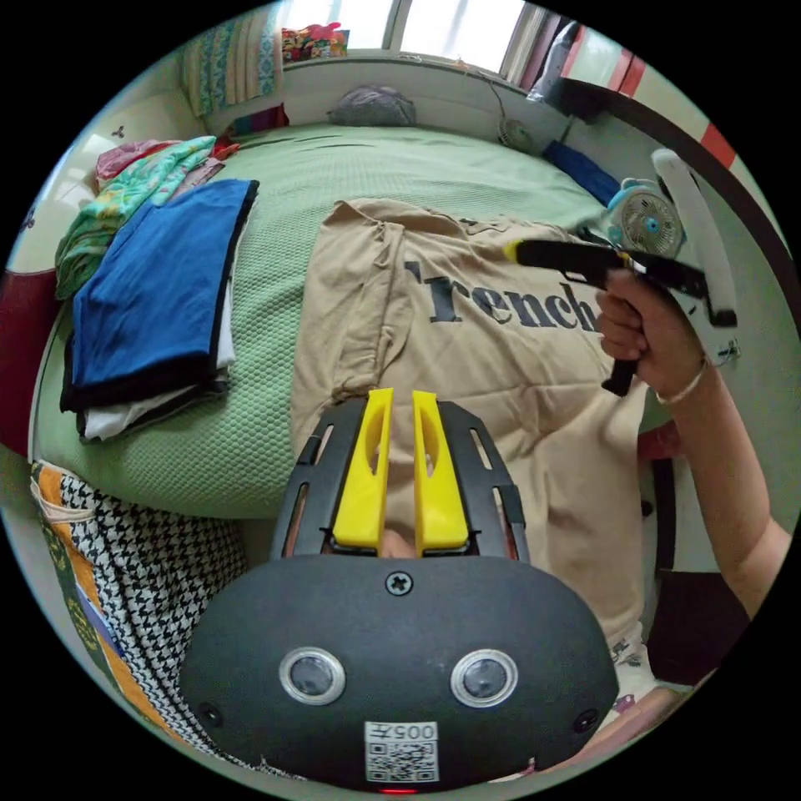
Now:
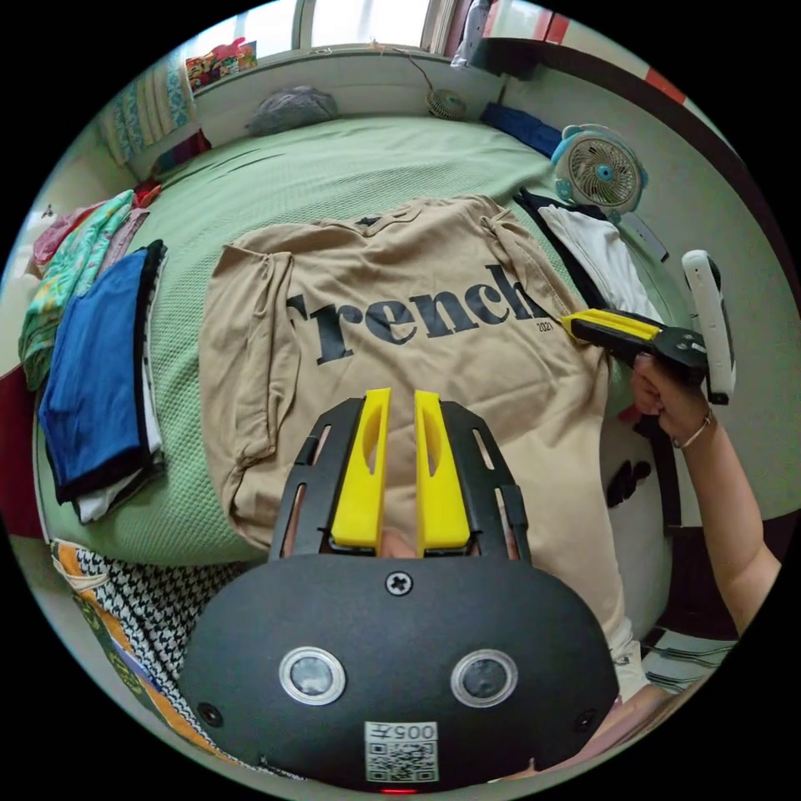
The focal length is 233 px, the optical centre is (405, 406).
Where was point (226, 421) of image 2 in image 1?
[327, 351]
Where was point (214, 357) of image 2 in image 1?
[321, 291]
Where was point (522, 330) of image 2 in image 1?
[587, 339]
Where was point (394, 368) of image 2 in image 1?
[498, 341]
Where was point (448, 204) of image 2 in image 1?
[530, 226]
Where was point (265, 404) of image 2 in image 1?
[376, 343]
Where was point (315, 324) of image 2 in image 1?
[429, 289]
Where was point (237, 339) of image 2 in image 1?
[350, 281]
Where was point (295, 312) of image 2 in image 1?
[410, 274]
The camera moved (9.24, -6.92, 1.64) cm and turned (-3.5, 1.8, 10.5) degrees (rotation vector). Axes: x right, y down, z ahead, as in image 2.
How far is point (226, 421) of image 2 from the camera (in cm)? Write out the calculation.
Same point in image 1: (327, 351)
Lens distortion: too large to triangulate
Depth by eye ≈ 20.3 cm
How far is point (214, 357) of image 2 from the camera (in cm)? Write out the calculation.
Same point in image 1: (321, 291)
Lens distortion: too large to triangulate
Depth by eye ≈ 21.0 cm
